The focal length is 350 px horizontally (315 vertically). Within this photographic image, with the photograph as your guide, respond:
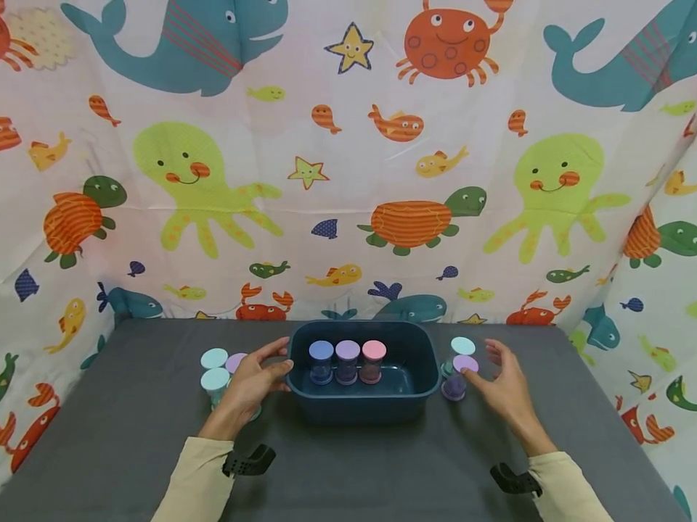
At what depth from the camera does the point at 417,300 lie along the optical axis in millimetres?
781

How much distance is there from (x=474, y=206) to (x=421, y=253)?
0.14 meters

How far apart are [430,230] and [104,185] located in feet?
1.88

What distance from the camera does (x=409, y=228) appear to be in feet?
2.10

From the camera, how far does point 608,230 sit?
65.7 cm

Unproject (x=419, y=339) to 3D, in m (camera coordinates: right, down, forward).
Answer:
(0.139, 0.171, 0.688)

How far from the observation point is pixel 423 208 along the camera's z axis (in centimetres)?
61.5

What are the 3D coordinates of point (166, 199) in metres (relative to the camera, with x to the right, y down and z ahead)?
(-0.316, -0.118, 0.616)

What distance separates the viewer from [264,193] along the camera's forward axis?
23.82 inches

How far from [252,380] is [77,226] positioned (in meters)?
0.47

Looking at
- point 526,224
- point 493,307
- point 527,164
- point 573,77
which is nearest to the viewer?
point 573,77

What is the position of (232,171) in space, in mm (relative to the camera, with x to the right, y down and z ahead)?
(-191, -163, 582)

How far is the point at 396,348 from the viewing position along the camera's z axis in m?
0.69

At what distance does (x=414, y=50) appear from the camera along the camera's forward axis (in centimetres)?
46.0

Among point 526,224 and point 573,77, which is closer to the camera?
point 573,77

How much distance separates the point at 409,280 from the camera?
738 millimetres

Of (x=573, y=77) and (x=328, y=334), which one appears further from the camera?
(x=328, y=334)

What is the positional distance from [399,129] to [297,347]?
0.47 metres

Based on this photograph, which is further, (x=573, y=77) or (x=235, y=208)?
(x=235, y=208)

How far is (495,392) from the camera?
513 millimetres

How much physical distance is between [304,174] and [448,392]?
51.1cm

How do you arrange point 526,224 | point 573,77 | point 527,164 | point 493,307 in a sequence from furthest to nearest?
point 493,307 → point 526,224 → point 527,164 → point 573,77

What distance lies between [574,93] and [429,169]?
229 millimetres
